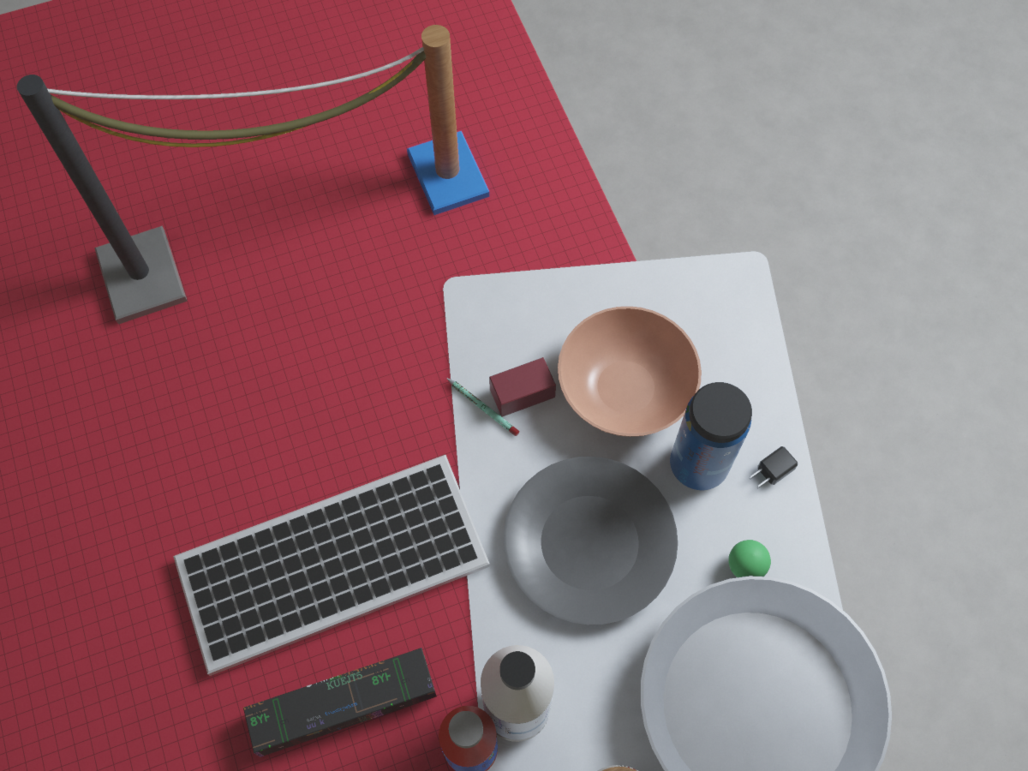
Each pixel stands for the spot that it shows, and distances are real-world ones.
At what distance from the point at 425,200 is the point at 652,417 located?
38.6cm

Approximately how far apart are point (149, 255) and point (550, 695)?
0.704 m

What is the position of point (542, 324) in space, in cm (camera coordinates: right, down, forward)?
(3.3, -7.0, 133.9)

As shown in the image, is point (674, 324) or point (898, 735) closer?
point (674, 324)

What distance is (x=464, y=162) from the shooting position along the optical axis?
1.415 meters

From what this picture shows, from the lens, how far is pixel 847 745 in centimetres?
114.5

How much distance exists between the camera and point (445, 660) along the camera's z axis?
1185 mm

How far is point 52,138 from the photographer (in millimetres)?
1102

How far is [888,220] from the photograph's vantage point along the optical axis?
2381mm

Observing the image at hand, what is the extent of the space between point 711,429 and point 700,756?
0.319m

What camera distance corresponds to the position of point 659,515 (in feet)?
4.035

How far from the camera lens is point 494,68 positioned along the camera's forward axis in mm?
1492

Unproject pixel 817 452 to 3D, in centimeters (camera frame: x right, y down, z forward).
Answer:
(56.3, 12.5, 217.5)

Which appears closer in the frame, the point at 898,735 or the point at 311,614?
the point at 311,614

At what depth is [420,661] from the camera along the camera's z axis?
3.779 ft

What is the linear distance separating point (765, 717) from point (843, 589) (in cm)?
97.2
